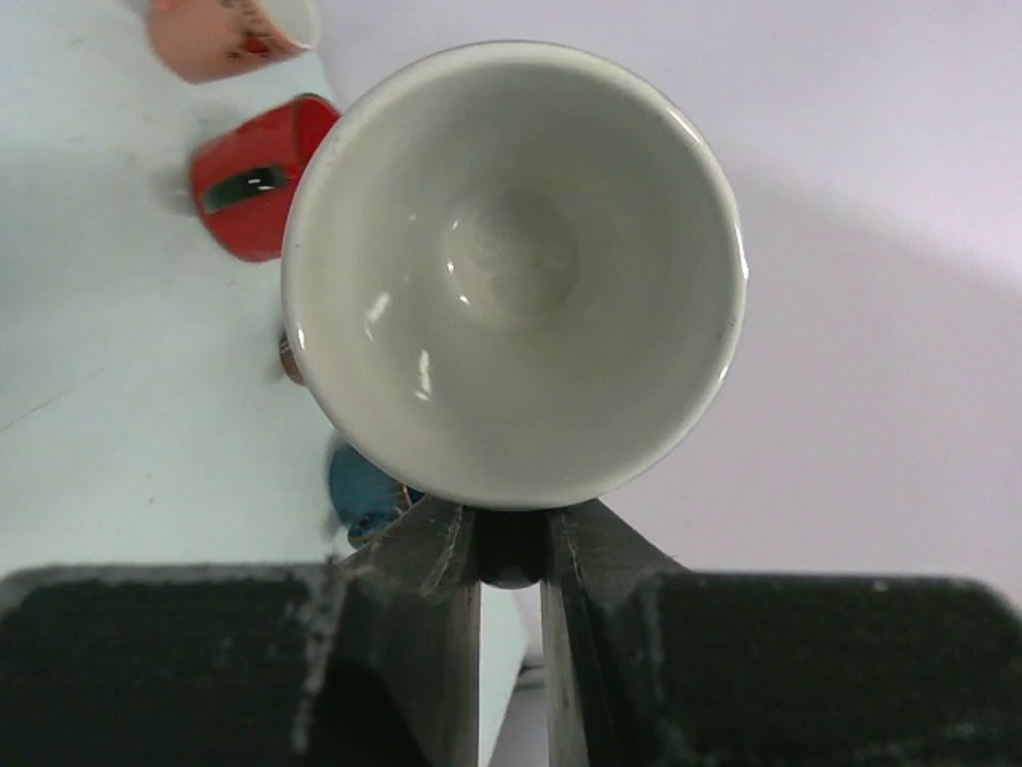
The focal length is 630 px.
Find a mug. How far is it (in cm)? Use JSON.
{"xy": [243, 176], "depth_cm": 33.8}
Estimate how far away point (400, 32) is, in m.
0.551
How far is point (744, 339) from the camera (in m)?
0.559
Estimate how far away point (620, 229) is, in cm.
11.4
